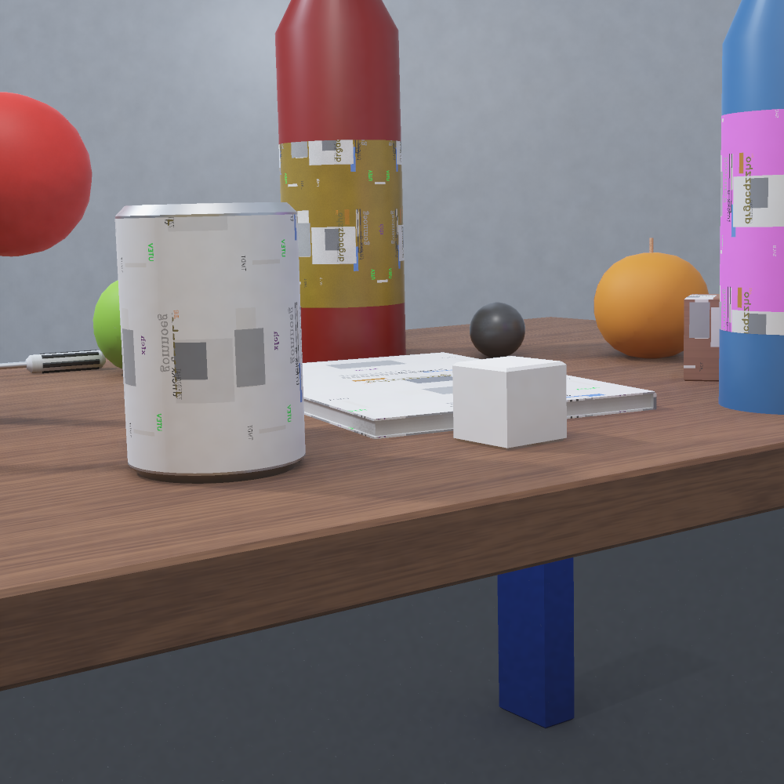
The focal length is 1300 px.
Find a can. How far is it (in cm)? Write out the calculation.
Pixel: (211, 340)
Endpoints: (205, 203), (215, 482)
Span in the image = sqrt((215 - 205)^2 + (482 - 203)^2) = 279 px
Physical span ≈ 10.9 cm
Distance = focal length * physical span / span in the image = 1300 * 10.9 / 279 = 50.8 cm
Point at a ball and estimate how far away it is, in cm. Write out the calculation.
Pixel: (497, 329)
Endpoints: (470, 329), (524, 329)
Span in the image = 524 - 470 = 54 px
Physical span ≈ 3.9 cm
Distance = focal length * physical span / span in the image = 1300 * 3.9 / 54 = 93.9 cm
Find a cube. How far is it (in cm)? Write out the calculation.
Pixel: (509, 402)
Endpoints: (453, 403), (566, 403)
Span in the image = 566 - 453 = 113 px
Physical span ≈ 5.1 cm
Distance = focal length * physical span / span in the image = 1300 * 5.1 / 113 = 58.7 cm
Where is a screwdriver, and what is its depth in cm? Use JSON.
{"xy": [60, 361], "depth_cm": 90.1}
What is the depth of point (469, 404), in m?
0.585
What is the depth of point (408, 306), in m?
4.073
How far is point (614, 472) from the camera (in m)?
0.517
